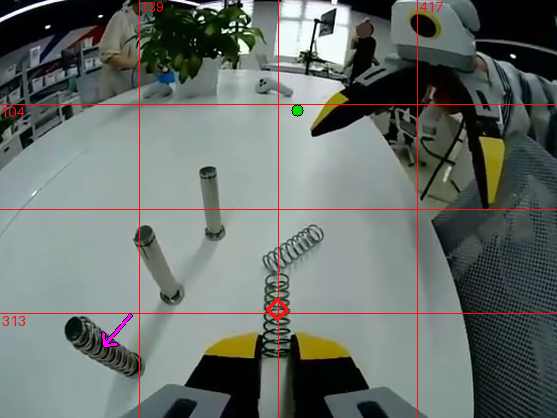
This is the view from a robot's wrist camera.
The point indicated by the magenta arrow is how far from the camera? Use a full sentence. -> The image puts the point indicated by the magenta arrow at a depth of 6.3 cm.
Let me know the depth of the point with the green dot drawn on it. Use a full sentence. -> The camera sees the point with the green dot drawn on it at a depth of 52.2 cm.
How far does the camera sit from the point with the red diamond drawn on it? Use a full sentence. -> The estimated depth of the point with the red diamond drawn on it from the camera is 13.3 cm.
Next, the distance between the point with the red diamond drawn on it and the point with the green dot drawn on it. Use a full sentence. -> The point with the red diamond drawn on it and the point with the green dot drawn on it sit about 49.9 cm from each other.
